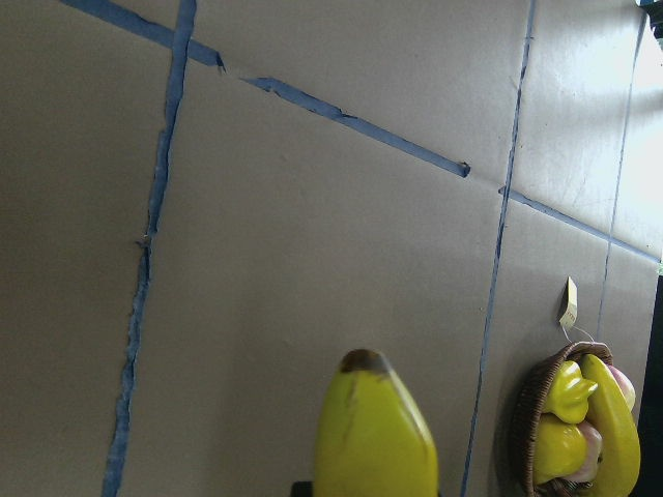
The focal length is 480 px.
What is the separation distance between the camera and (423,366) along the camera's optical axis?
450 millimetres

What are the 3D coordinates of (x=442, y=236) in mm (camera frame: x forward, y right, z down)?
(454, 104, -14)

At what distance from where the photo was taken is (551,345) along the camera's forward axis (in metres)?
0.667

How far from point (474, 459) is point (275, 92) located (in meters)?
0.452

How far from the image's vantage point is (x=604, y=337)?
0.842 meters

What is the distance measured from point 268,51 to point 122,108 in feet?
0.334

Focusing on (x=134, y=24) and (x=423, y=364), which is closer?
(x=134, y=24)

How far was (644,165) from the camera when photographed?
937 millimetres

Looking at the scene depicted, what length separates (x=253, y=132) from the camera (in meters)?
0.295

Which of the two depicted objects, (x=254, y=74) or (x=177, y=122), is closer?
(x=177, y=122)

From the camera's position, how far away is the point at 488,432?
55.6cm

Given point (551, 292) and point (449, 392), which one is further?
point (551, 292)

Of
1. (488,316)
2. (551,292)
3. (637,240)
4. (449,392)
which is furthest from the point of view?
(637,240)

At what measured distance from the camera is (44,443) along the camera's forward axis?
0.750 feet

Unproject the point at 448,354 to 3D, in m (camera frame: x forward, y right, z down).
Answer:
(0.479, 0.115, 0.103)

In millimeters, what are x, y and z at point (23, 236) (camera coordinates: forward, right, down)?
(215, -138, -7)

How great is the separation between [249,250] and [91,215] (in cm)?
9.5

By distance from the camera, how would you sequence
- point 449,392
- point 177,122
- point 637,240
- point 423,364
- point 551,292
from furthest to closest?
point 637,240
point 551,292
point 449,392
point 423,364
point 177,122

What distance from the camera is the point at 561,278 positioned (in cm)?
67.5

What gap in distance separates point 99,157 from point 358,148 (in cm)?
18.7

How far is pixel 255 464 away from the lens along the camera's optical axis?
0.320 metres

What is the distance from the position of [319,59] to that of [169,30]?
10.8 cm

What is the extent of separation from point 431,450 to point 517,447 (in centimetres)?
52.1
